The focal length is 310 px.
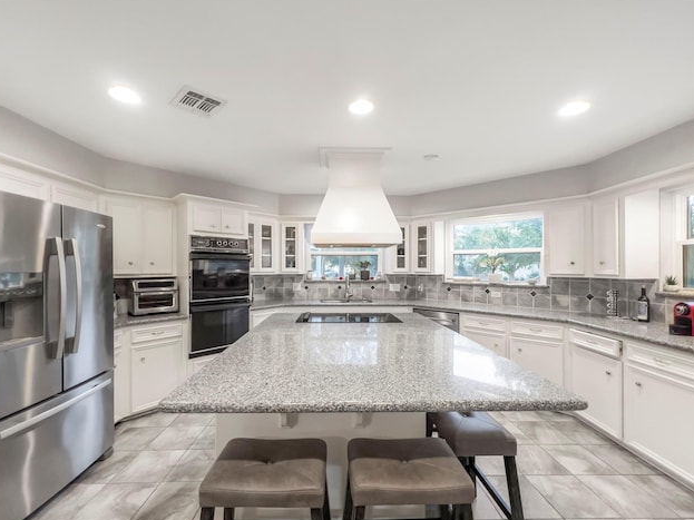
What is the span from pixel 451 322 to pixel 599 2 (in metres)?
3.27

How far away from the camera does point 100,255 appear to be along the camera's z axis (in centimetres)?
228

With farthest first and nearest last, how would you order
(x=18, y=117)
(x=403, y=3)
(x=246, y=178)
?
(x=246, y=178), (x=18, y=117), (x=403, y=3)

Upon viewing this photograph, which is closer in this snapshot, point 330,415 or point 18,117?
point 330,415

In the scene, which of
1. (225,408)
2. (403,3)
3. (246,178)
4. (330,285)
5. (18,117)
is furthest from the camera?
(330,285)

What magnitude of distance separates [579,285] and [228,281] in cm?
402

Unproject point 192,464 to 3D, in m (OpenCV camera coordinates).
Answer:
(-1.15, 1.51, 2.27)

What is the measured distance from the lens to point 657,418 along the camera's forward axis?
218 centimetres

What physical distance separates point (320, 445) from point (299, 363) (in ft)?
1.26

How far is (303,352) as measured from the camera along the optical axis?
1.77 m

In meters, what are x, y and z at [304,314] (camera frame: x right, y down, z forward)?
(-0.41, 0.53, 3.00)

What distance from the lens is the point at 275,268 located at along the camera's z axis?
4.59 meters

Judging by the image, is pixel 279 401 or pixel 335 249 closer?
pixel 279 401

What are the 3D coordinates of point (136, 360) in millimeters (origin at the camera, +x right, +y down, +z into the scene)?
(-1978, 941, 2879)

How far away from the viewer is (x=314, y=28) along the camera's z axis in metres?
1.44

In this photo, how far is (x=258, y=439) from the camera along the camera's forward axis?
1443 mm

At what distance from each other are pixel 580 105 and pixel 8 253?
3608 millimetres

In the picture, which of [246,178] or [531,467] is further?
[246,178]

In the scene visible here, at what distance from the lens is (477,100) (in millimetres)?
2063

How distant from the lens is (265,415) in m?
1.61

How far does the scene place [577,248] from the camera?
11.0ft

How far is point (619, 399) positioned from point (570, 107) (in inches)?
89.7

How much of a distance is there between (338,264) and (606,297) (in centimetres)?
338
